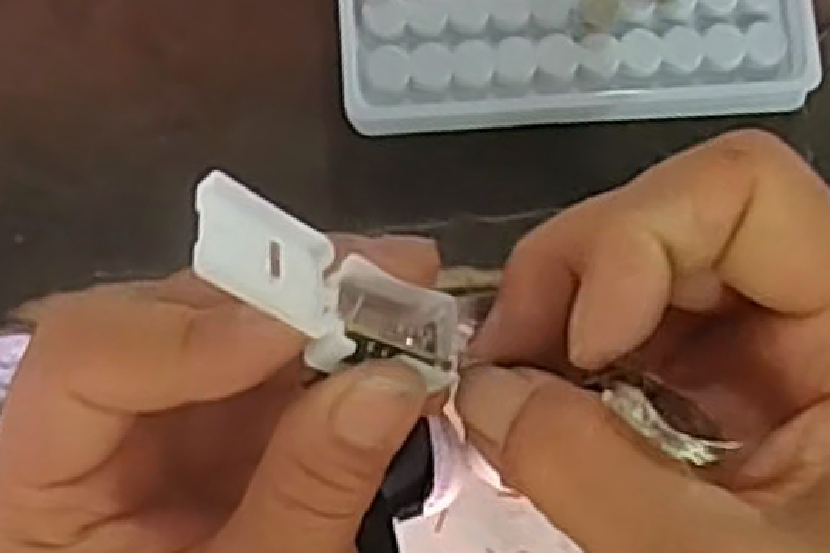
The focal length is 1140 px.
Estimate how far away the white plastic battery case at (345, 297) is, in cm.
19.3
